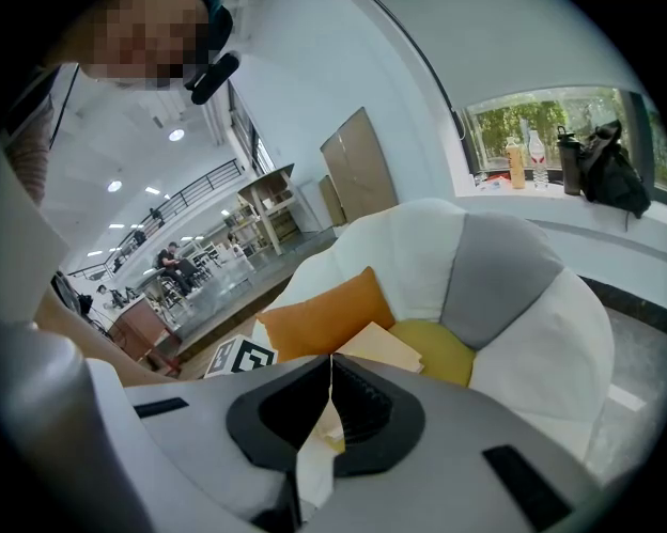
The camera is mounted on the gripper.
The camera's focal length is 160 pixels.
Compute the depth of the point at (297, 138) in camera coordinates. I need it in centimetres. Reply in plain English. The distance between the lens and the point at (297, 138) is 141.9cm.
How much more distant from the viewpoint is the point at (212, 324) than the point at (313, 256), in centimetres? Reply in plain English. The point at (212, 324) sits deeper in the scene than the point at (313, 256), by 42.5cm.
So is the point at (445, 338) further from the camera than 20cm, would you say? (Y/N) Y
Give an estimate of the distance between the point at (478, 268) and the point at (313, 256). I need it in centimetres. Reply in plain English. The actual distance between the point at (478, 268) and the point at (313, 256) is close to 55.2cm.
